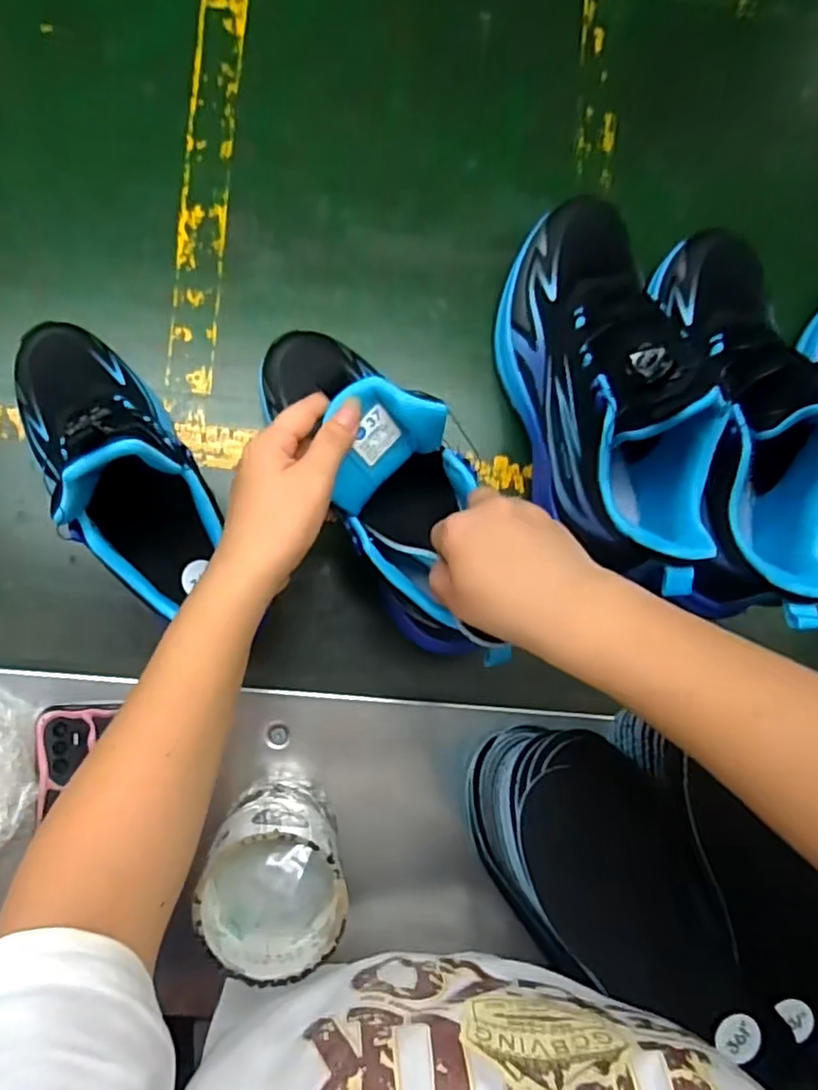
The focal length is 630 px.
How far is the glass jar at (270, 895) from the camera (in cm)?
38.6
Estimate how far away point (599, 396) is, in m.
0.38
